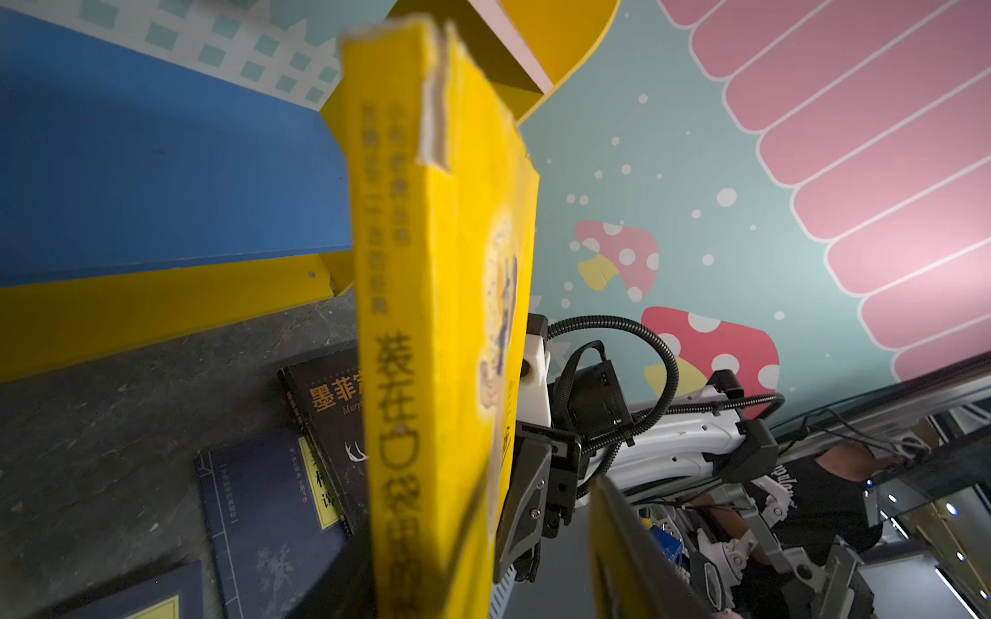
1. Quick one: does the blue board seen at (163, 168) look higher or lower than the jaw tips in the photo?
The blue board seen at (163, 168) is higher in the photo.
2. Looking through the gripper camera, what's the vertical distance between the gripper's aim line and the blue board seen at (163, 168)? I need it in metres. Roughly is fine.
Should be 0.05 meters up.
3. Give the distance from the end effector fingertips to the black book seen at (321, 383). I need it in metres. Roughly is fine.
The gap is 0.39 meters.
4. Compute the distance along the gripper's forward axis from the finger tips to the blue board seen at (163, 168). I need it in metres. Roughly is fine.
0.23 meters from the fingertips.
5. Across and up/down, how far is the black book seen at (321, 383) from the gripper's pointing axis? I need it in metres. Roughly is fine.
Shift 0.21 meters left and 0.18 meters down.
